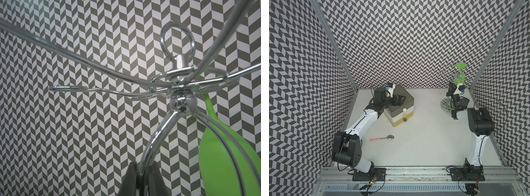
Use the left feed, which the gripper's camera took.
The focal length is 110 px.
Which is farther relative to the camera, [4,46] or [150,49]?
[4,46]

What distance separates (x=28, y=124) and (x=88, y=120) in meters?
0.273

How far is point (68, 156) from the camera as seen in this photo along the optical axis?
1.295ft

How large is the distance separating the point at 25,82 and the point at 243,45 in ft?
2.368

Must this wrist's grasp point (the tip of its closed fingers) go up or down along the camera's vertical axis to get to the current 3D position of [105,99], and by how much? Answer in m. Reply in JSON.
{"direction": "up", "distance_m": 0.047}

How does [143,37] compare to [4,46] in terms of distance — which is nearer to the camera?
[143,37]

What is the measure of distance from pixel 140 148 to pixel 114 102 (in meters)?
0.157

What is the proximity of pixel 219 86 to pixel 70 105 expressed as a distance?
0.423 meters

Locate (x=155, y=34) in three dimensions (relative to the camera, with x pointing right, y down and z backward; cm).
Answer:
(7.6, -17.8, -33.3)

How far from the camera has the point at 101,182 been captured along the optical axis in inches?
14.40

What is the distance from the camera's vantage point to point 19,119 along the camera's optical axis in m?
0.450

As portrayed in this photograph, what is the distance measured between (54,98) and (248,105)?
59.3cm

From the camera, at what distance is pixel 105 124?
0.366 meters

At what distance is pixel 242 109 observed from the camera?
0.891 feet

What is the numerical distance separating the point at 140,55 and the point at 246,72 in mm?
295

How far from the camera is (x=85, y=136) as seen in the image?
0.381 m

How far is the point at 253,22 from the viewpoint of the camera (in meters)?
0.271

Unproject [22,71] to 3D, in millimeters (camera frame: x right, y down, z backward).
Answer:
(-430, -97, -441)

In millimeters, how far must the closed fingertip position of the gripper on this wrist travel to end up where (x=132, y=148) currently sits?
267

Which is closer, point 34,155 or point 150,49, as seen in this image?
point 150,49

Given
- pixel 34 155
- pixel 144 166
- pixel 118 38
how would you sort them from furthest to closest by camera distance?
pixel 34 155 → pixel 118 38 → pixel 144 166

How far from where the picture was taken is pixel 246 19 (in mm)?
274

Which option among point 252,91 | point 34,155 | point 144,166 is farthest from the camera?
point 34,155

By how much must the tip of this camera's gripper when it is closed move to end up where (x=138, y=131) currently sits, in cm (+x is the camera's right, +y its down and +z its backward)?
(2.0, 4.5, -24.7)

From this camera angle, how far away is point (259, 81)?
0.264m

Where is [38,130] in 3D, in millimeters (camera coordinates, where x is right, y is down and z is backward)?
(-360, 121, -427)

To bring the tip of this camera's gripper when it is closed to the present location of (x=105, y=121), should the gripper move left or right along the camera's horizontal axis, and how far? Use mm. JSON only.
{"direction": "left", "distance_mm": 86}
